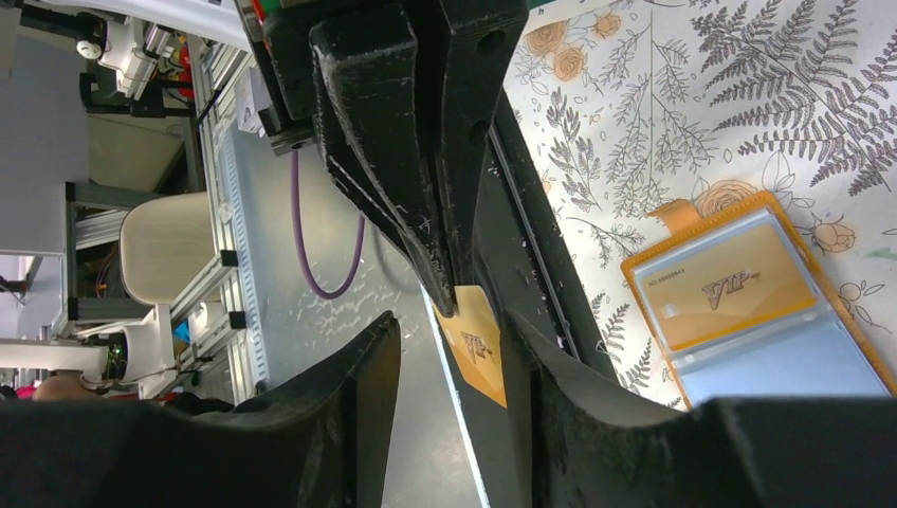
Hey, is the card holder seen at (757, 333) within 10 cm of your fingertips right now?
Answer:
Nope
